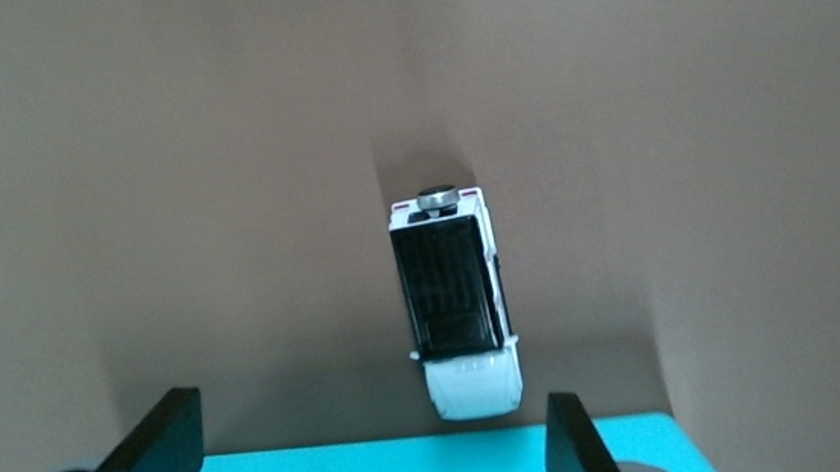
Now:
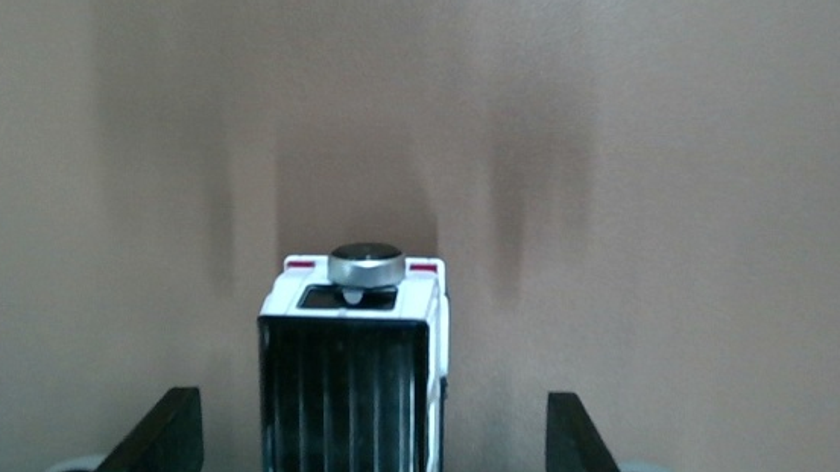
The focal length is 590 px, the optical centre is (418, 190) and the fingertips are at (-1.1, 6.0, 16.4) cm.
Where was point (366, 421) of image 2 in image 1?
[456, 272]
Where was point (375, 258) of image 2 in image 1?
[442, 191]
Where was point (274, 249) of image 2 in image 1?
[382, 205]
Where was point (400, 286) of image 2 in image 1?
[458, 203]
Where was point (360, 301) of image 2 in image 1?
[439, 215]
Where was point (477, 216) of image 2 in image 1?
[495, 160]
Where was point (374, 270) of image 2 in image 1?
[442, 198]
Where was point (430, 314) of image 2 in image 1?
[476, 212]
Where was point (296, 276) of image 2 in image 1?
[402, 212]
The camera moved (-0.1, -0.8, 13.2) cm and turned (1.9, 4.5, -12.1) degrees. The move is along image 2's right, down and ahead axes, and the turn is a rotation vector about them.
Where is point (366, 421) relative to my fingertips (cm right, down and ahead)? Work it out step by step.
Same point in image 1: (456, 272)
Lens distortion: small
With the camera's turn undone = (456, 272) rotated by (-1.9, -4.5, 12.1) degrees = (390, 293)
Parallax in y = 293 − 421 = -128 px
Pixels from centre = 293 − 190 = 103 px
Depth = (focal length × move down − pixels from centre × move ahead) ÷ parallax = (590 × (-0.8) − 103 × 13.2) ÷ (-128) = (-472 − 1359.6) ÷ (-128) = -1831.6 ÷ (-128) = 14.3 cm
Right of the camera = (x − centre x) × depth ÷ focal length = (366 − 418) × 14.3 ÷ 590 = -1.3 cm
Down from the camera = (y − centre y) × depth ÷ focal length = (421 − 190) × 14.3 ÷ 590 = 5.6 cm
Offset = (right, down, depth) − fingertips = (-1.3, 5.6, 14.3) − (-1.1, 6.0, 16.4) = (-0.2, -0.4, -2.1) cm
Would closing now pinch that exact spot? yes
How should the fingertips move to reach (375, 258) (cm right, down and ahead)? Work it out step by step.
Same point in image 1: (442, 191)
Lens distortion: small
With the camera's turn undone = (442, 191) rotated by (-1.9, -4.5, 12.1) degrees = (393, 211)
Parallax in y = 211 − 258 = -47 px
Pixels from centre = 211 − 190 = 21 px
Depth = (focal length × move down − pixels from centre × move ahead) ÷ parallax = (590 × (-0.8) − 21 × 13.2) ÷ (-47) = (-472 − 277.2) ÷ (-47) = -749.2 ÷ (-47) = 15.9 cm
Right of the camera = (x − centre x) × depth ÷ focal length = (375 − 418) × 15.9 ÷ 590 = -1.2 cm
Down from the camera = (y − centre y) × depth ÷ focal length = (258 − 190) × 15.9 ÷ 590 = 1.8 cm
Offset = (right, down, depth) − fingertips = (-1.2, 1.8, 15.9) − (-1.1, 6.0, 16.4) = (-0.1, -4.2, -0.5) cm
Would closing now pinch that exact spot? no
